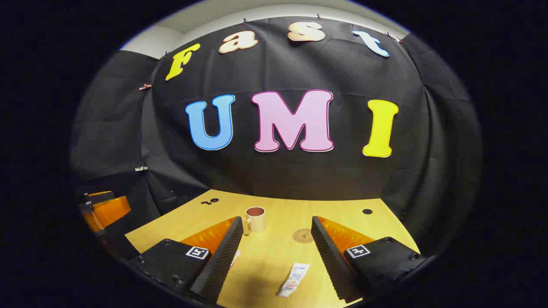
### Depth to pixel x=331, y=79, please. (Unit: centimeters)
52.8 cm

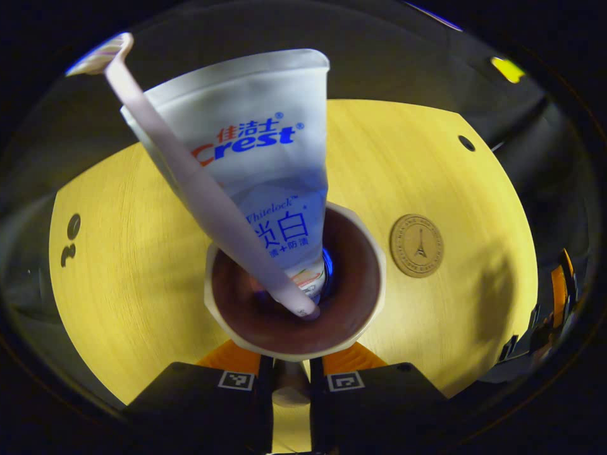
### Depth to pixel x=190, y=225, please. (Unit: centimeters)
21.6 cm

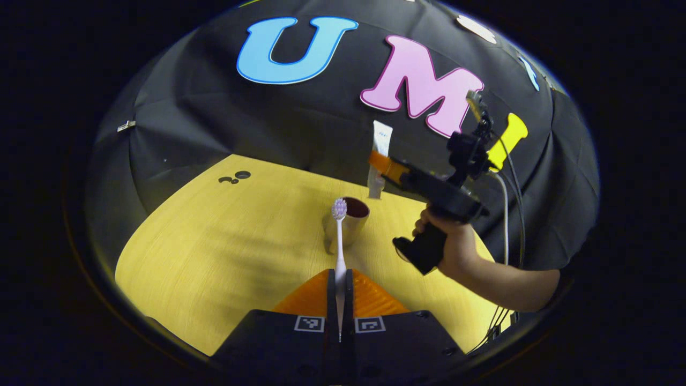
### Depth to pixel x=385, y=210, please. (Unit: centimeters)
56.7 cm

